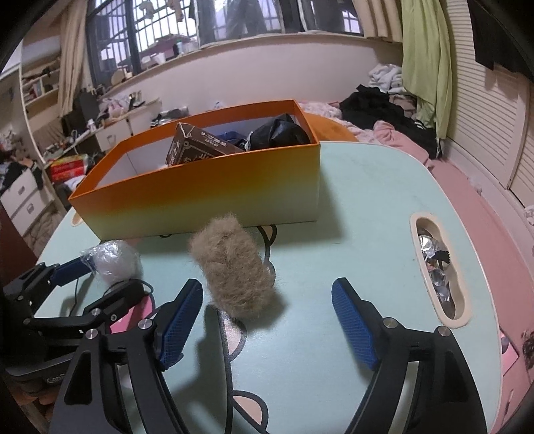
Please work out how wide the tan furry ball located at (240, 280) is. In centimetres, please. 3.1 centimetres
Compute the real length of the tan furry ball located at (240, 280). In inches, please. 2.4 inches
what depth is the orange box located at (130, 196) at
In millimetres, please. 139 millimetres
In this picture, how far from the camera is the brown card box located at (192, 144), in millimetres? 114 millimetres
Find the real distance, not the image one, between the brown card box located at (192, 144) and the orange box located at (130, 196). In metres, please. 0.073 metres
